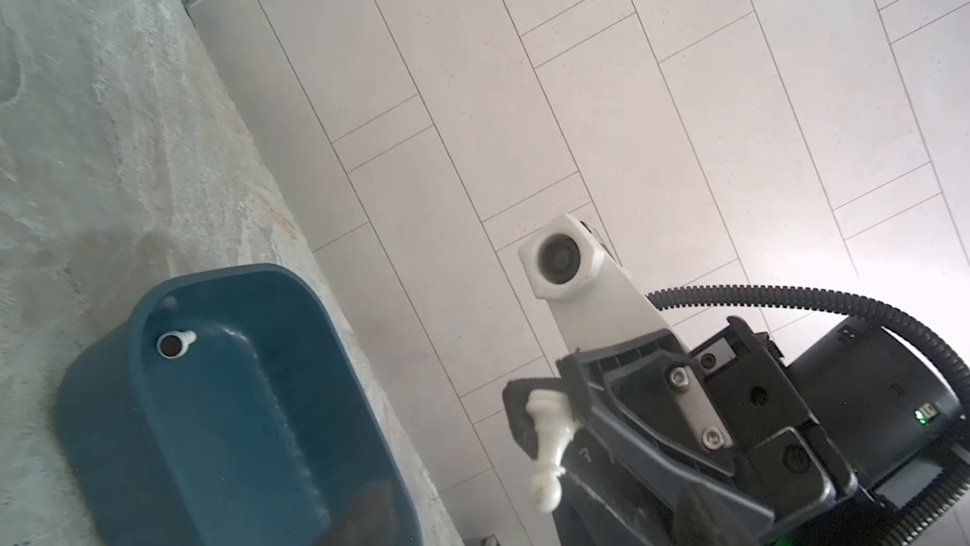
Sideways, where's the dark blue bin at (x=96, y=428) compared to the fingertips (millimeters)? Left 203 millimeters
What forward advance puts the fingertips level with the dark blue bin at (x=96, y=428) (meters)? ~0.103 meters
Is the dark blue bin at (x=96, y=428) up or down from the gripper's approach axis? Down
